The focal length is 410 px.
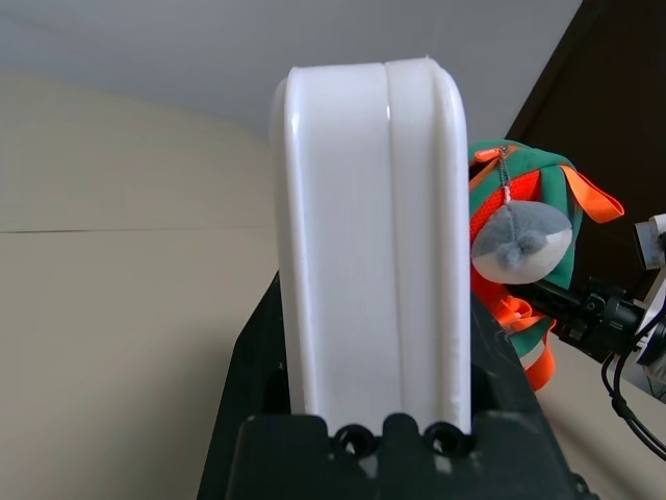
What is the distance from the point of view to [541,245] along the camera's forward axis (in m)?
0.31

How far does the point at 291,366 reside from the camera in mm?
68

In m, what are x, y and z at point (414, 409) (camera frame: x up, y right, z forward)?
(-0.026, 0.013, 0.068)

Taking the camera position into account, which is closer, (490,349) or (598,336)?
(490,349)

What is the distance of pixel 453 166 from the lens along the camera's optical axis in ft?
0.21

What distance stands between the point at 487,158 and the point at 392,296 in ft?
1.22

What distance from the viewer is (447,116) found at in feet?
0.21

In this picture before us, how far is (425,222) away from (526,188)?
0.35 m

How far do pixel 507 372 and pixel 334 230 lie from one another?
0.135ft

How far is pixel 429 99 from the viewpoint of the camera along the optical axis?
6.4cm

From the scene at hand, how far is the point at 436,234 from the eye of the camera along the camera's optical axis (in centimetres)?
6.5

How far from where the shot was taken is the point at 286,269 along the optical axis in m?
0.07

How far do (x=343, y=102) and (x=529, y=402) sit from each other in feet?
0.19

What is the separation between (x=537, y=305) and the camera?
1.153 ft

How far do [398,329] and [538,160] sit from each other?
0.37 m

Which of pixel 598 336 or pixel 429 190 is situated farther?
pixel 598 336

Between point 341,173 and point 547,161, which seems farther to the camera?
point 547,161

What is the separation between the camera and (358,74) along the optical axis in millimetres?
68

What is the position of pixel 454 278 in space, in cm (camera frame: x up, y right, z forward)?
(-0.4, 1.9, 6.5)

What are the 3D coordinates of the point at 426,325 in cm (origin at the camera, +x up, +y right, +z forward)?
(-1.2, 1.5, 6.6)
